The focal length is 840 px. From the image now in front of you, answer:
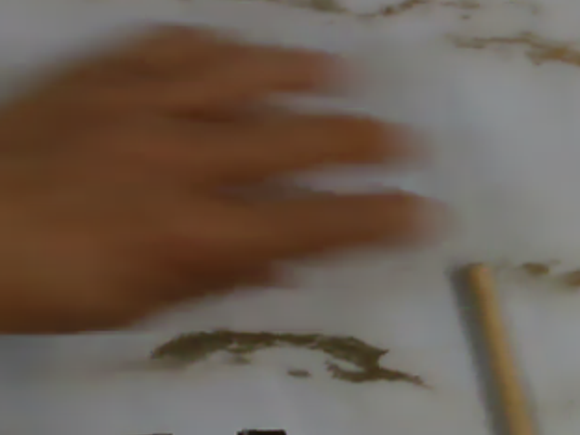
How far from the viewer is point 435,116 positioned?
1.112 ft

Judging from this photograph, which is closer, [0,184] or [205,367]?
[0,184]

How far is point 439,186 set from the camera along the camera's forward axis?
0.342 m

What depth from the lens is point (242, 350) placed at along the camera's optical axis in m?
0.332

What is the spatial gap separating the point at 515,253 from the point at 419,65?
86mm

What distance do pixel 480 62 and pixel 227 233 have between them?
155 millimetres

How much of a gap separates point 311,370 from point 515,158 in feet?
0.386

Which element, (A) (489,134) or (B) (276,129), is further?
(A) (489,134)

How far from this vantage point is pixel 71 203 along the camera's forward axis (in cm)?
22.3

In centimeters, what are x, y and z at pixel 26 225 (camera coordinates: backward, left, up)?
(-21.8, 7.0, -0.2)

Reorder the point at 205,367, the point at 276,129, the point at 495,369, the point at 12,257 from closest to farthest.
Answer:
the point at 12,257, the point at 276,129, the point at 205,367, the point at 495,369

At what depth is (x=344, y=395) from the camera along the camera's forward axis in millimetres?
342

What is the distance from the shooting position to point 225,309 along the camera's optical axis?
33.0 cm

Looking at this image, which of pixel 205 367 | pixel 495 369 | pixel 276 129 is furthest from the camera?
pixel 495 369

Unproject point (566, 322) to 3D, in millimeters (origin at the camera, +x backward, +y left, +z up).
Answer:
(-357, -112, -43)

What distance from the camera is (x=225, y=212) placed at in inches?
9.27

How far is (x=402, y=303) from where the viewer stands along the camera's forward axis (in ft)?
1.125

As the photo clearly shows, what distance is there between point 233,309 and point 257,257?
9.5cm

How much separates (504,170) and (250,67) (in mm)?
132

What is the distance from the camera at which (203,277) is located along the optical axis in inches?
9.33

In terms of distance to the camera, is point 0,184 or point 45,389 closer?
point 0,184

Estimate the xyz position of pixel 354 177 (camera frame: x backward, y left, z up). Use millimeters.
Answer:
(-335, -25, 16)

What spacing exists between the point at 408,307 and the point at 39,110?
173mm
